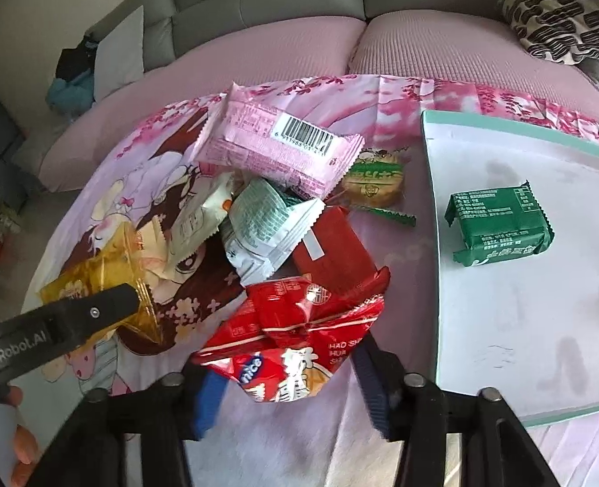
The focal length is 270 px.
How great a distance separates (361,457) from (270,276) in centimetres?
13.1

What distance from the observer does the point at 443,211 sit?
17.7cm

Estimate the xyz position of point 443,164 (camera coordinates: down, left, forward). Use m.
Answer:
(-0.068, -0.121, 0.201)

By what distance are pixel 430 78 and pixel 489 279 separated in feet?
0.96

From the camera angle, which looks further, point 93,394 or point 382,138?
point 382,138

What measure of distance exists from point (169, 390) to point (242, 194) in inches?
6.12

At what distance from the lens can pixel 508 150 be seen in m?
0.19

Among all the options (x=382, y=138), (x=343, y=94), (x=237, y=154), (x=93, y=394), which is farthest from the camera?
(x=343, y=94)

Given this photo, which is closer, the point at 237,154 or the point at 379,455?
the point at 379,455

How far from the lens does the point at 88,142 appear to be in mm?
698

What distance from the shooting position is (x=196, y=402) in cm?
6.8

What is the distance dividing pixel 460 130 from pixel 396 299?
0.551ft

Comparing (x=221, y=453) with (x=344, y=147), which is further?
(x=344, y=147)

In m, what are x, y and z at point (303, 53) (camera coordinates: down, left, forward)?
(-0.382, -0.012, 0.454)

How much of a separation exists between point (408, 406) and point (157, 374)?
181 millimetres

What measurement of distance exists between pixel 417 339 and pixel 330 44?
0.60 metres

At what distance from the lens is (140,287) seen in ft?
0.46

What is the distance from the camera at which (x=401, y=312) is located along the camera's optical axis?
0.502 feet

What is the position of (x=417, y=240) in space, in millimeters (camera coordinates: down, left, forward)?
(-3, -80, 174)

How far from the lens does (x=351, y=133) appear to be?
0.25 meters

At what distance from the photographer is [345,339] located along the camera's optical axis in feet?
0.31

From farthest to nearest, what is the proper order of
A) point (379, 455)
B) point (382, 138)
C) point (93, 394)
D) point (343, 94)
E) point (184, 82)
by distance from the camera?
point (184, 82), point (343, 94), point (382, 138), point (379, 455), point (93, 394)

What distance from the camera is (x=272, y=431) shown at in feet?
0.44
